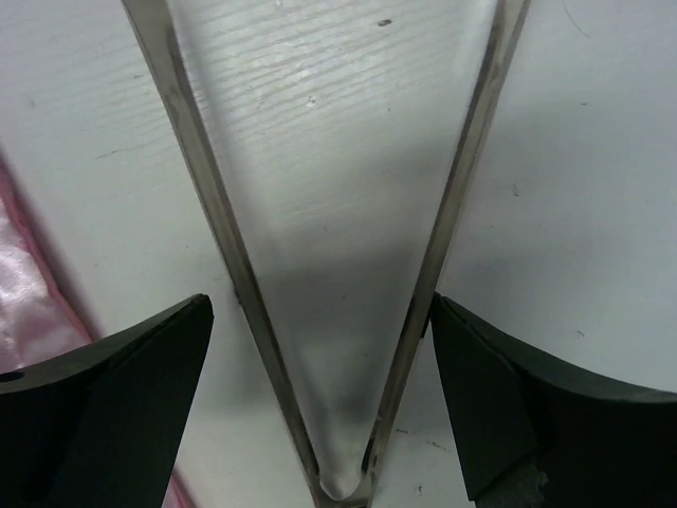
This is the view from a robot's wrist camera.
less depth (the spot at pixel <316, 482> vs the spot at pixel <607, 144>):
the spot at pixel <607, 144>
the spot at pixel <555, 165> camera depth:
0.146 meters
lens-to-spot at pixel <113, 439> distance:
0.087 meters
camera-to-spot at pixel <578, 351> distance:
0.168 meters
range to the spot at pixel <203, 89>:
0.142 meters
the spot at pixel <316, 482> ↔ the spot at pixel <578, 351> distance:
0.130 meters
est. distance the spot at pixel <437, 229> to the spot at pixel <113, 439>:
0.119 meters
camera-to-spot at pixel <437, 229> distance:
0.154 meters
